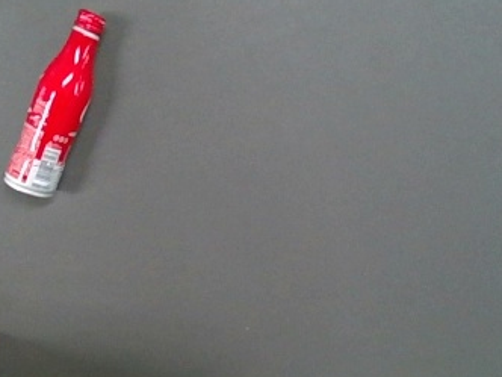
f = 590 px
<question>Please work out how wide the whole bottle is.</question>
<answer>About 2.0 inches.</answer>
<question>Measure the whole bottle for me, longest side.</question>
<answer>About 7.4 inches.</answer>
